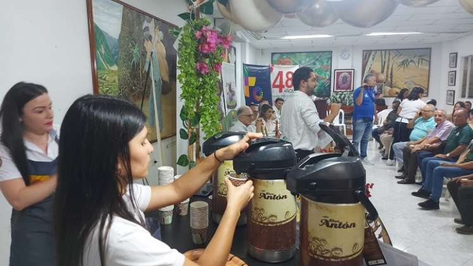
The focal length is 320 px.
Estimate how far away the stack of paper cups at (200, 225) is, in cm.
111.5
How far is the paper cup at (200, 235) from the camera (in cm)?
111.6
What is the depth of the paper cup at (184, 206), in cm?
135.8
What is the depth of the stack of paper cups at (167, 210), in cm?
133.8
